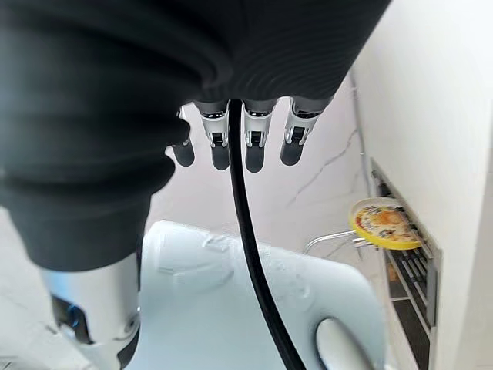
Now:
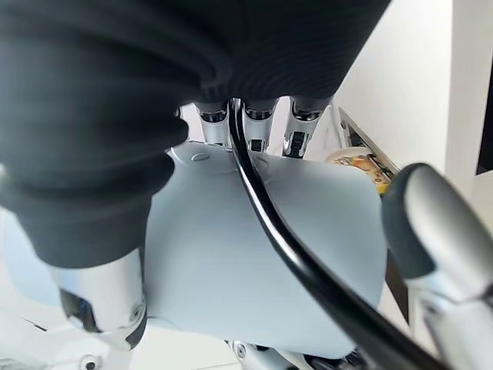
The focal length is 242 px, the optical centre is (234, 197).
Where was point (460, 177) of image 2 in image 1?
[474, 253]
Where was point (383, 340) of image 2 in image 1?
on the gripper
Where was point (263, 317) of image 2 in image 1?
out of view
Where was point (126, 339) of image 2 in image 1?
on the gripper
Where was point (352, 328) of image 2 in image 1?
on the gripper
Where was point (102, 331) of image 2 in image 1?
on the gripper
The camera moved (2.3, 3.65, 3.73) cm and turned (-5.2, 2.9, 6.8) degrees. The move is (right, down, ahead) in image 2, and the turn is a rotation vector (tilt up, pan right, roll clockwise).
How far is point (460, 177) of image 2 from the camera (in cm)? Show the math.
Same point in image 1: (474, 253)
Lens distortion: small
Without the rotation = (474, 253) rotated by (5.2, -2.9, -6.8) degrees = (452, 202)
Disparity in y = 202 - 177 = 25 px
Pixels from centre = 202 - 197 = 5 px
Depth = (focal length * move down - pixels from centre * move ahead) / disparity = (242 * 3.65 - 5 * 3.73) / 25 = (883.3 - 18.65) / 25 = 864.65 / 25 = 34.6 cm
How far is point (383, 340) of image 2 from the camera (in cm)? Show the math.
Same point in image 1: it moves with the camera, so can't triangulate
Depth by eye ~ 5.0 cm
